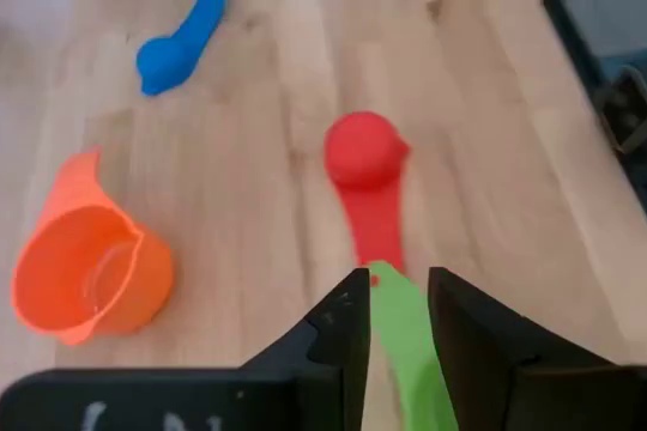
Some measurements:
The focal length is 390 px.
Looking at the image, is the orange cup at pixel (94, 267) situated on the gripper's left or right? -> left
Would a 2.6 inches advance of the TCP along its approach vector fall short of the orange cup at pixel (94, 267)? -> yes
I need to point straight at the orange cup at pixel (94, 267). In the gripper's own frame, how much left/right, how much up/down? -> left by 8.2 inches / down by 2.9 inches
